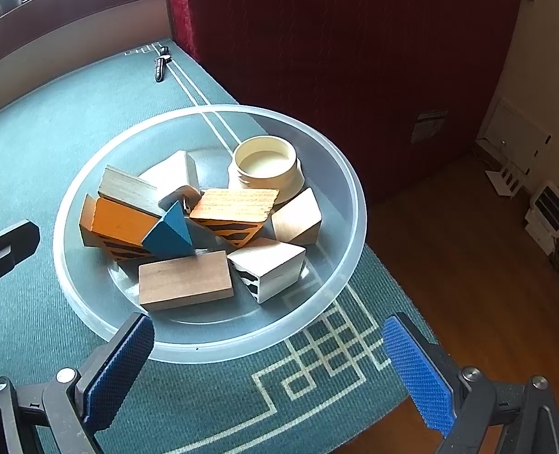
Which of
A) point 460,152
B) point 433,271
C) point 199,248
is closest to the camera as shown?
point 199,248

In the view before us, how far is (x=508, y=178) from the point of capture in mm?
1326

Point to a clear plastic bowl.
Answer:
(353, 204)

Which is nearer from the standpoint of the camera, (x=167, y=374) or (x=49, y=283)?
(x=167, y=374)

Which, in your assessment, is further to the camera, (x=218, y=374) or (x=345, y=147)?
(x=345, y=147)

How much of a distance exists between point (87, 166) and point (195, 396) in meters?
0.197

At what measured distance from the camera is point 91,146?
0.262 m

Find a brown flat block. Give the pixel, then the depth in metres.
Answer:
(184, 282), 0.161 metres

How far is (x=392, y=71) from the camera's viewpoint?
683 mm

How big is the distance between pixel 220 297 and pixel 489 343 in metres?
1.119

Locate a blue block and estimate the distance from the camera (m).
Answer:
(171, 232), 0.165 m

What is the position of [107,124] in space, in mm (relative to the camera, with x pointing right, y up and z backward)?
(-215, 131, -290)

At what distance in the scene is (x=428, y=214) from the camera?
1141 mm

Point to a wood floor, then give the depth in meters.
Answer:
[451,255], 1.021 meters

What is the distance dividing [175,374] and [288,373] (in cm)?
6.7

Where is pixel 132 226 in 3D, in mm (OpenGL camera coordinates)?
(-101, 1, -175)

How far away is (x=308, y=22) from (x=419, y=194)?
99.2cm

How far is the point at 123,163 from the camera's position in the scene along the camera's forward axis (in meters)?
0.220

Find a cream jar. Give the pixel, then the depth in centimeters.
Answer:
[266, 161], 22.5 centimeters

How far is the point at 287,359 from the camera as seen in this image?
5.98 inches

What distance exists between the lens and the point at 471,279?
952 mm

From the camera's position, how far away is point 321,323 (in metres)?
0.166
